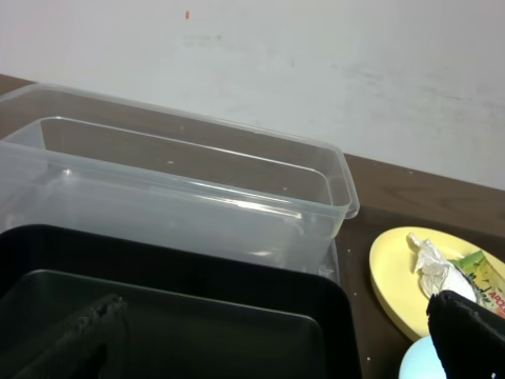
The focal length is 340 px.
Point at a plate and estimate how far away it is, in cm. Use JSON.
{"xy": [404, 301], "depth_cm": 32.8}
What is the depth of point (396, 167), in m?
0.60
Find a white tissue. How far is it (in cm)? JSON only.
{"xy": [441, 278], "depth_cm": 33.0}
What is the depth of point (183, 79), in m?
0.55
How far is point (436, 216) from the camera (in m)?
0.49
